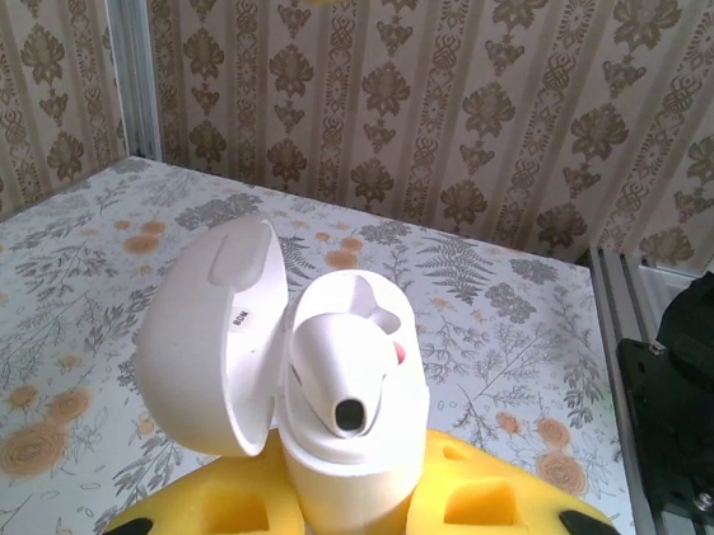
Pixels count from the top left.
Q1. Is the lid at (208, 334) less than 4 inches away from where the picture was taken? Reply YES or NO.
A1. YES.

Q2. What's the depth to the charging case at (354, 455)? Use inches.
A2. 2.3 inches.

Q3. Quick check: how far is the lid at (208, 334) from the charging case at (354, 455)? Use inches.
A3. 0.9 inches.

Q4. Is it the case that the spot at (371, 106) lies farther from the camera than the spot at (290, 259)? Reply YES or NO.
A4. YES.

Q5. Find which of the spot at (56, 437) and the spot at (600, 179) lies farther from the camera.
A5. The spot at (600, 179).

